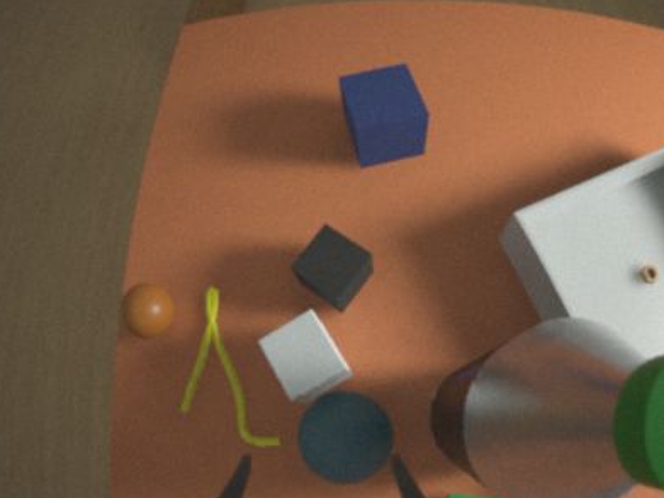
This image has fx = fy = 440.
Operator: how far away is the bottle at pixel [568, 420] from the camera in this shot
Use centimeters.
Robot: About 9.0 centimeters from the camera.
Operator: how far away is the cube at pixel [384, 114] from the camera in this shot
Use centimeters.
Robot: About 28.6 centimeters from the camera.
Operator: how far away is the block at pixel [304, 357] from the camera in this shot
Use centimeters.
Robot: About 23.4 centimeters from the camera.
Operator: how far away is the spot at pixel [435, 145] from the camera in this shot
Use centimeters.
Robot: About 33.2 centimeters from the camera.
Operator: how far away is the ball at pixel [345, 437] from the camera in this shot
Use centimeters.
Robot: About 21.1 centimeters from the camera.
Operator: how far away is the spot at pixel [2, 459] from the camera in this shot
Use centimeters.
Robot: About 105.7 centimeters from the camera.
